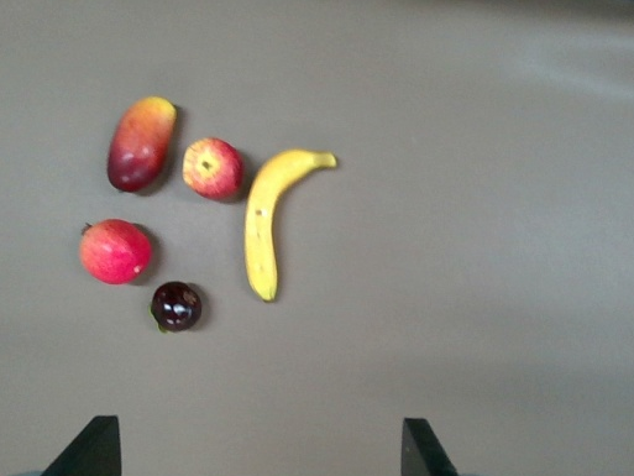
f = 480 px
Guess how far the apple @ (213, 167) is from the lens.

About 53.9 centimeters.

